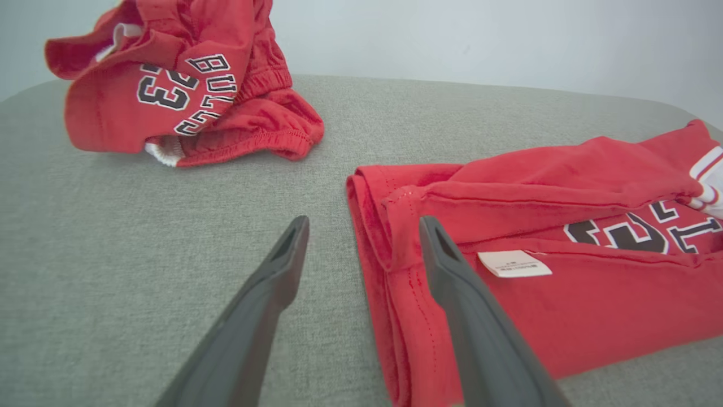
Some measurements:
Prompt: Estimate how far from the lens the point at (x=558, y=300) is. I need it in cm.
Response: 14.4cm

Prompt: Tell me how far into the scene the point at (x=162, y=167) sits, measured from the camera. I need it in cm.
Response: 18.1cm

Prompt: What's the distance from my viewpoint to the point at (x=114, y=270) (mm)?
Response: 134mm

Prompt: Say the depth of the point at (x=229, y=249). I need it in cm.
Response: 14.7cm

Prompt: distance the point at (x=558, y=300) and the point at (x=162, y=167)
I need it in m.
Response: 0.251m

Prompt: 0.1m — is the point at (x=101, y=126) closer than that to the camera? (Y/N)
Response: N

